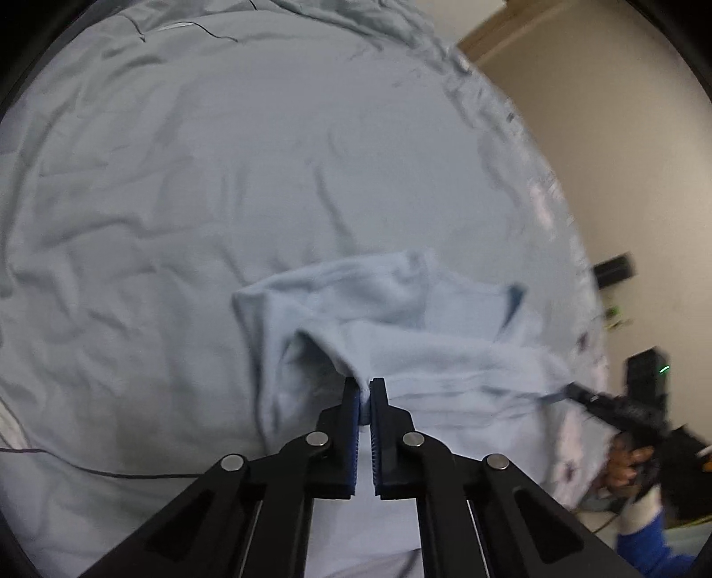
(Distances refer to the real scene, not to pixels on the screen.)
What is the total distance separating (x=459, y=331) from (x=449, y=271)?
53 millimetres

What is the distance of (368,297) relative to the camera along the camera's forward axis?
0.578ft

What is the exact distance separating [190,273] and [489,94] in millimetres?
786

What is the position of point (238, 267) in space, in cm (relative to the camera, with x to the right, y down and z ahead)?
(-7.3, -2.7, 15.3)

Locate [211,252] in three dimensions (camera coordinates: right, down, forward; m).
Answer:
(-0.089, -0.036, 0.144)

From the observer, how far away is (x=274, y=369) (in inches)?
5.67

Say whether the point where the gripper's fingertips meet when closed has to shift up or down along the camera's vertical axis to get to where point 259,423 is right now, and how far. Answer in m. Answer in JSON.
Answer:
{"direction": "down", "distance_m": 0.030}

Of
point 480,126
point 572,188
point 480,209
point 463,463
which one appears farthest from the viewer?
point 572,188

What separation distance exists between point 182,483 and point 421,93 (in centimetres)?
57.2

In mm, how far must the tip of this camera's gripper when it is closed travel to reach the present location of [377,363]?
34

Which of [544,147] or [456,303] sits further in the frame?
[544,147]

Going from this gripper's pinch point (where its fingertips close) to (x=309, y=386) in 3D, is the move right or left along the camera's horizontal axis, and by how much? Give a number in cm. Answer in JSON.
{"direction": "left", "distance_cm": 2.9}

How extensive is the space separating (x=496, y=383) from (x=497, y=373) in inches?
0.41

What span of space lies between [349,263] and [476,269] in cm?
14.9

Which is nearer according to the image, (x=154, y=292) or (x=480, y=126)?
(x=154, y=292)

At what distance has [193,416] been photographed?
0.128m

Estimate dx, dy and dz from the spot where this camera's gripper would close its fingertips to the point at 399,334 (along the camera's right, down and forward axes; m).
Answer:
(0.026, -0.020, 0.043)

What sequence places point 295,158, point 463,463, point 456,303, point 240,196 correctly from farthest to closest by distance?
1. point 456,303
2. point 295,158
3. point 240,196
4. point 463,463

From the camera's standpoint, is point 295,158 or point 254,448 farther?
point 295,158

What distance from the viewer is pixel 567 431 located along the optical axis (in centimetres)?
34.7

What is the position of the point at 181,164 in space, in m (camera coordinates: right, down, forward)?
(-0.123, -0.102, 0.139)

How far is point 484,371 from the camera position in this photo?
0.687 feet

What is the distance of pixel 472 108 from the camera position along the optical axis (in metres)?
0.448

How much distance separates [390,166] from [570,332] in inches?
17.83

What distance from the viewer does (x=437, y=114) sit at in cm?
35.2

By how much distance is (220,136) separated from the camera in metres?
0.158

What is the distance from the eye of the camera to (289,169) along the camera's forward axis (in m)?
0.182
